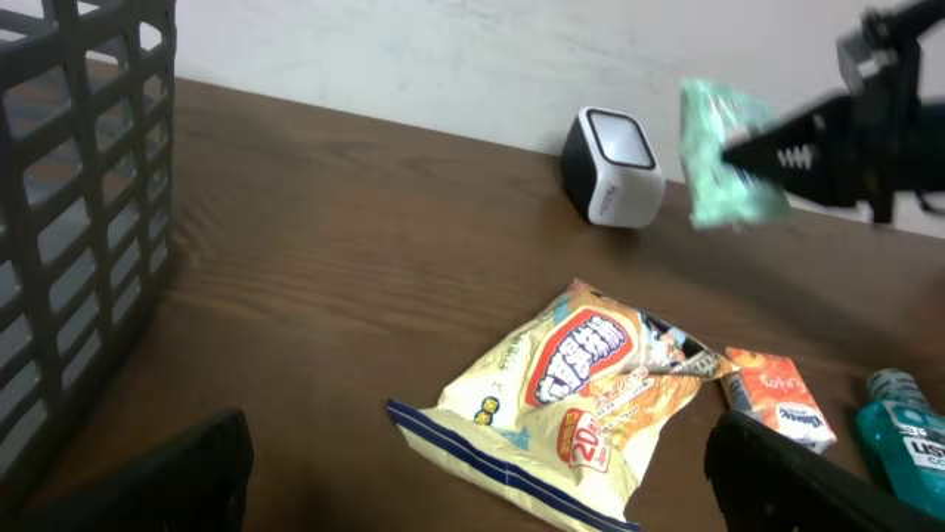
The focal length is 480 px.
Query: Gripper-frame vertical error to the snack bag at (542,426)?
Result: down by 11.5 cm
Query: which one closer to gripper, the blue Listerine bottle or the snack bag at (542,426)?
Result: snack bag
